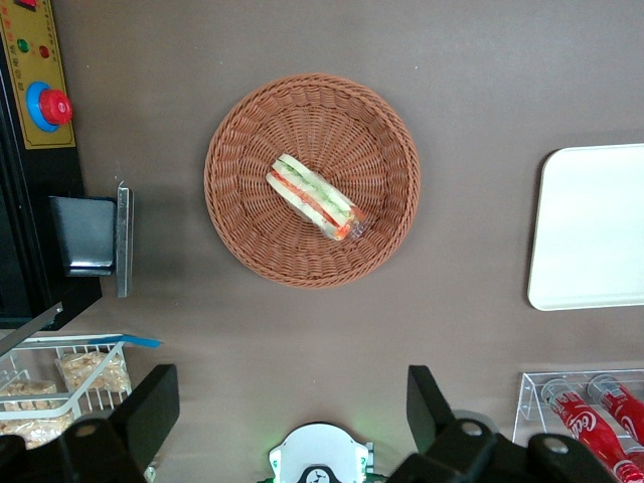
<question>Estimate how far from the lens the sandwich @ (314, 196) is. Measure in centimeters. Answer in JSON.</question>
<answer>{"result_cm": 49.3}</answer>
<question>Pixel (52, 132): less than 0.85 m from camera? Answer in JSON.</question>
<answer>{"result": true}</answer>
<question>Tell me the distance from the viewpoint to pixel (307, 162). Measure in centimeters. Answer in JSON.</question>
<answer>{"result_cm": 55.6}</answer>
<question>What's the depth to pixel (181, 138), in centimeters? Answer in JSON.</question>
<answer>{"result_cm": 56.1}</answer>
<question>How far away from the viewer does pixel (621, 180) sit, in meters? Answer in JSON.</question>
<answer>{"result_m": 0.585}</answer>
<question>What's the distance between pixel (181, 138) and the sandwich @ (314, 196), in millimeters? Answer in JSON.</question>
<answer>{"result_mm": 225}</answer>
